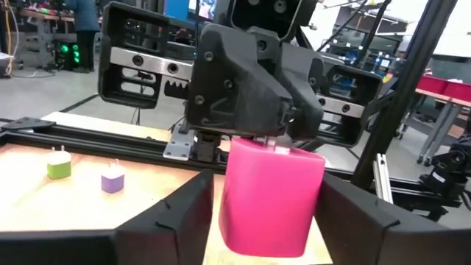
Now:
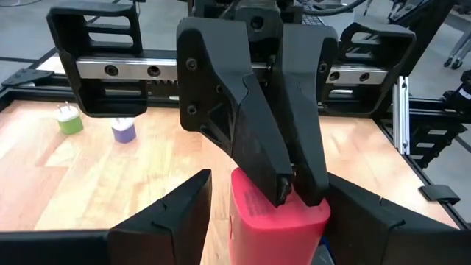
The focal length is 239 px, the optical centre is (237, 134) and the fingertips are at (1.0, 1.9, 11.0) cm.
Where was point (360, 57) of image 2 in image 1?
[341, 96]
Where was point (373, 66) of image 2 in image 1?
[352, 102]
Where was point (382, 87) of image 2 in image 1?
[361, 121]
